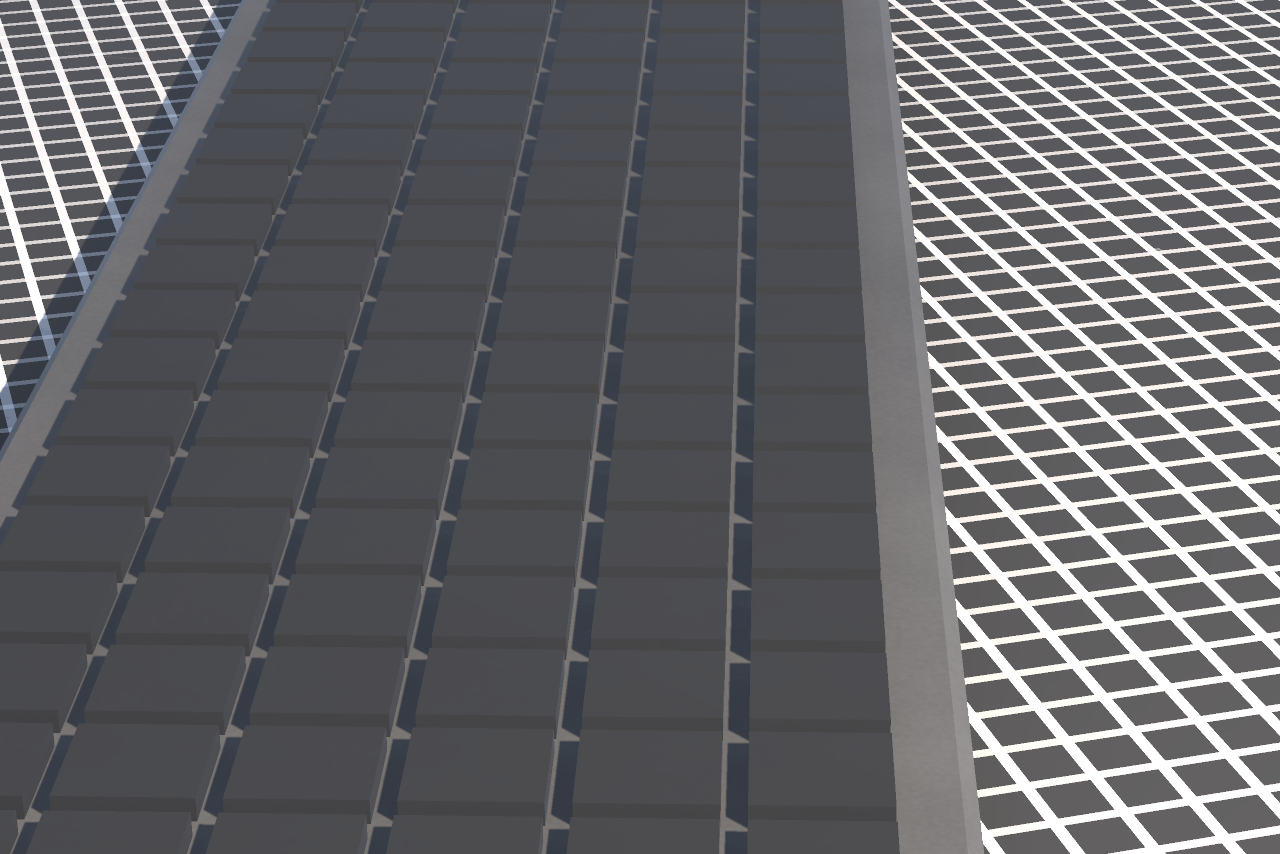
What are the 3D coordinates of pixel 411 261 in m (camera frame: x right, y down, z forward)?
(-0.035, -0.026, 0.492)

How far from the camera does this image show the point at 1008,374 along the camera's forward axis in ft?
1.615

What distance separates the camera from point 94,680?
0.375 metres

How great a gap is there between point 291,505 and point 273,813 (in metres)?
0.080

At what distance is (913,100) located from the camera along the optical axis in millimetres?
616

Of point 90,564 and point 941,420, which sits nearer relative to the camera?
point 90,564

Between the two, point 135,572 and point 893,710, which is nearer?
point 893,710

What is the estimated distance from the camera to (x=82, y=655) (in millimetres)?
376

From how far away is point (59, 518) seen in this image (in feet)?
1.342

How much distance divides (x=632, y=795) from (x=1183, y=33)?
0.351 m

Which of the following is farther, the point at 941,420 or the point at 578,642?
the point at 941,420

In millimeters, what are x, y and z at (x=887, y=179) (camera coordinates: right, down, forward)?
(42, -42, 533)

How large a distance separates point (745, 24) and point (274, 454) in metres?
0.217

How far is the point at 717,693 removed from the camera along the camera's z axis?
36.5 centimetres

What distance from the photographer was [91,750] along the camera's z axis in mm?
354

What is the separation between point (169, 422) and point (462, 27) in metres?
0.187

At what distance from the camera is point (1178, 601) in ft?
1.384
